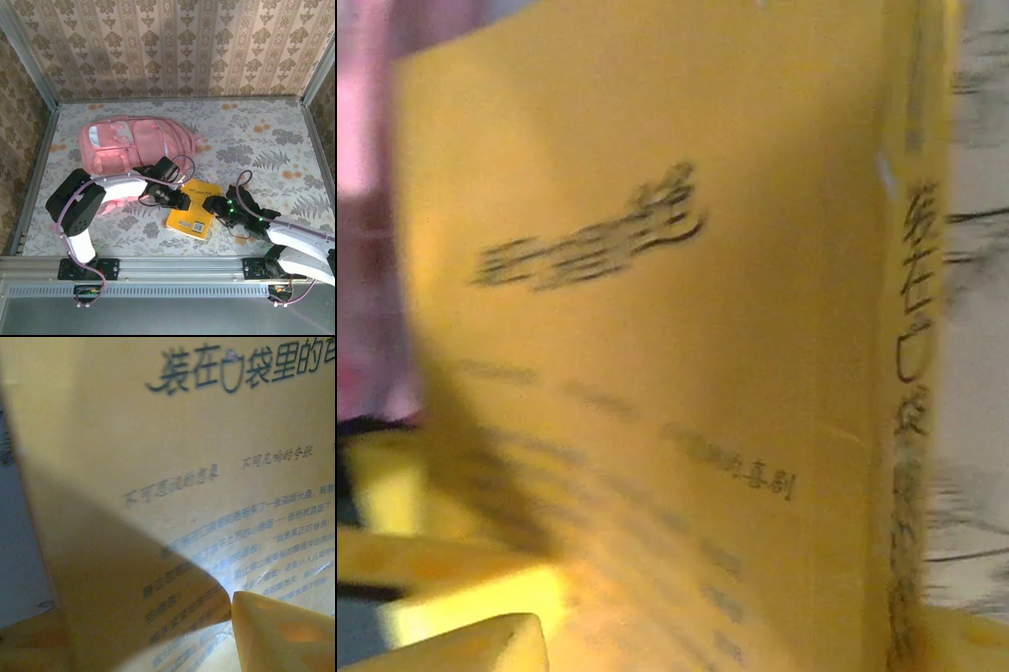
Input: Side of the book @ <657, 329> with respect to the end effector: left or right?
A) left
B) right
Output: A
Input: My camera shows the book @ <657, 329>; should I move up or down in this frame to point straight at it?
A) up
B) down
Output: A
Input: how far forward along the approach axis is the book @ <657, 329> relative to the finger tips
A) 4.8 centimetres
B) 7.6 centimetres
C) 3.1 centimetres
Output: A
